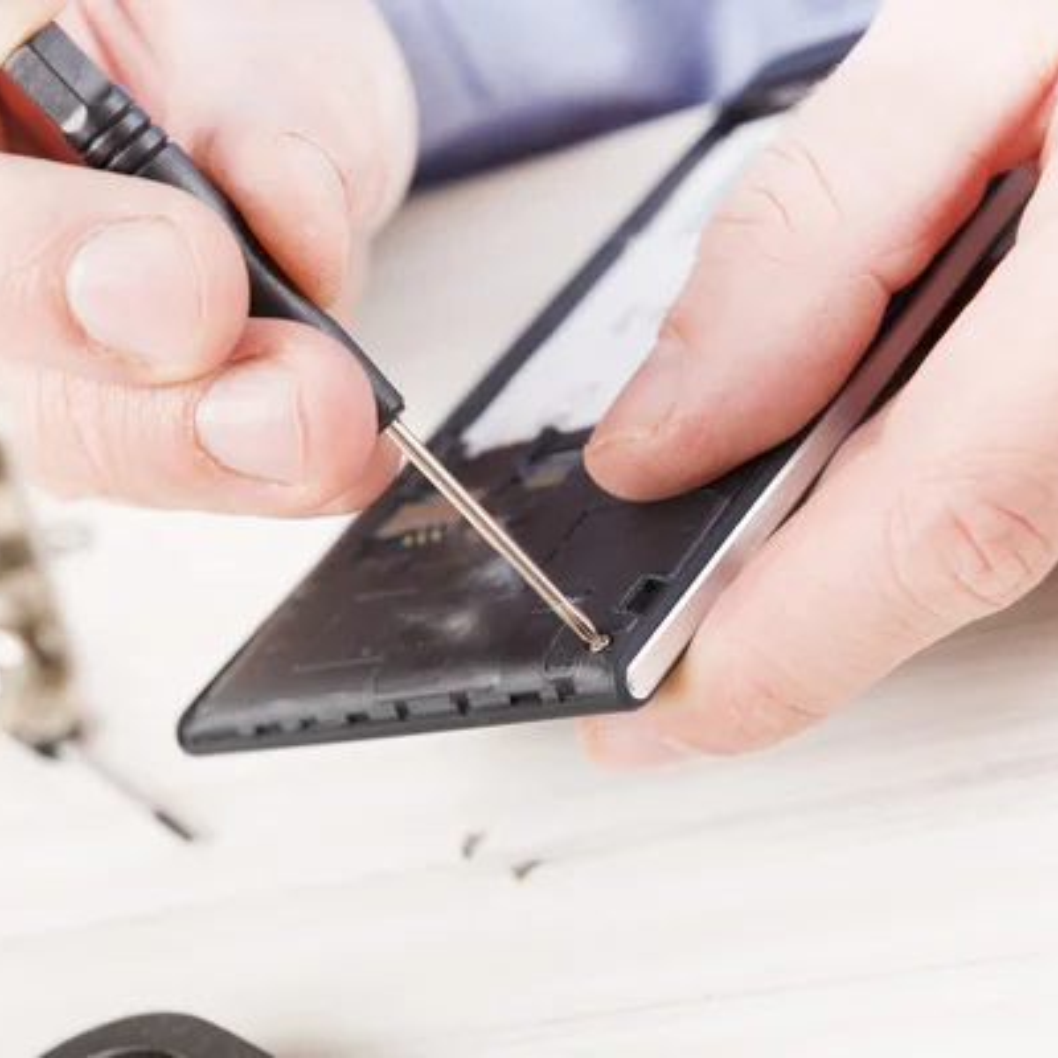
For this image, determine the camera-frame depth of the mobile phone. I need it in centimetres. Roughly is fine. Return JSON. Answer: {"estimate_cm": 28}
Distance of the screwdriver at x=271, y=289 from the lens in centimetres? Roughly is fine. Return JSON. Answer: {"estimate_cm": 25}
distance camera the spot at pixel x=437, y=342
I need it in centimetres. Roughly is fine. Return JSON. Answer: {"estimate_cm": 35}
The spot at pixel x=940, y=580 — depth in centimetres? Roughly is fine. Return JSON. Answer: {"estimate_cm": 23}
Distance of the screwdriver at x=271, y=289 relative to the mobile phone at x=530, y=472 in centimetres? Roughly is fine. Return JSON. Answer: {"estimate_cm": 5}
